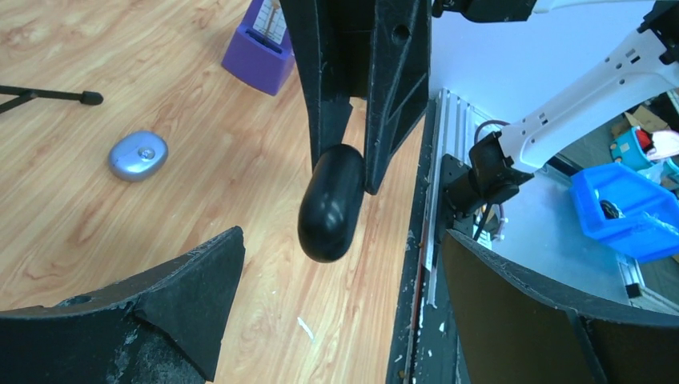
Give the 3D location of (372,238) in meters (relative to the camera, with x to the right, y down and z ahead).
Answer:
(0.038, 0.062, 0.495)

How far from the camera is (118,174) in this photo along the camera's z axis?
365mm

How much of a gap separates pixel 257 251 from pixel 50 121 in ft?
0.870

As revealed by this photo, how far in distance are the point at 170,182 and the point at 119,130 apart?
8.7 centimetres

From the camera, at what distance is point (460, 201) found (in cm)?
57.7

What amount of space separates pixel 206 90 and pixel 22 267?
0.294 meters

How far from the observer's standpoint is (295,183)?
1.575 ft

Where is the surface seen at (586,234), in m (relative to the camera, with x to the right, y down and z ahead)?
(0.531, 0.085, 0.757)

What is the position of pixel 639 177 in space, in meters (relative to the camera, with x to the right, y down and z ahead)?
(0.668, -0.041, 0.779)

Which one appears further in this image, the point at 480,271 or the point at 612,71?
the point at 612,71

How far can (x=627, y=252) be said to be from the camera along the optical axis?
0.786 meters

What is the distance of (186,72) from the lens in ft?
1.597

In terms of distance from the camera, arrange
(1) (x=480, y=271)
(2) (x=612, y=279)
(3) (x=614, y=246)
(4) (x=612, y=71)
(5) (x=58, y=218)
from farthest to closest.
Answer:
(3) (x=614, y=246), (2) (x=612, y=279), (4) (x=612, y=71), (5) (x=58, y=218), (1) (x=480, y=271)

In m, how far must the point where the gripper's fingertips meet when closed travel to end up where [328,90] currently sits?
0.090

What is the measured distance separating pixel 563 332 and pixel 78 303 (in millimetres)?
99

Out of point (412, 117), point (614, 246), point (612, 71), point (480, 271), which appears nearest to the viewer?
point (480, 271)

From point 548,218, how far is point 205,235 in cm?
67.7

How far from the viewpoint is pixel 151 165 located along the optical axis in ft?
1.237

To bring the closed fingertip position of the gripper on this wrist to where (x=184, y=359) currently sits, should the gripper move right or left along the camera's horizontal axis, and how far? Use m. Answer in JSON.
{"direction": "left", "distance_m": 0.043}

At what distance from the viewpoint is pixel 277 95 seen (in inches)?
21.51

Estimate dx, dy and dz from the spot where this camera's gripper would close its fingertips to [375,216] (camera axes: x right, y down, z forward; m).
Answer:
(0.045, 0.014, 0.368)

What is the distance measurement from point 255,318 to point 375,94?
292mm

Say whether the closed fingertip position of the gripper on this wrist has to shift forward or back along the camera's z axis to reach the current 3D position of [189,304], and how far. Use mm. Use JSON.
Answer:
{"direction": "back", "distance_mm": 53}

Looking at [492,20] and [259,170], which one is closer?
[492,20]

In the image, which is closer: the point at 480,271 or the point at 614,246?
the point at 480,271

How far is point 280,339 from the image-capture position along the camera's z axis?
14.69 inches

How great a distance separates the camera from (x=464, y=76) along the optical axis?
76.5 centimetres
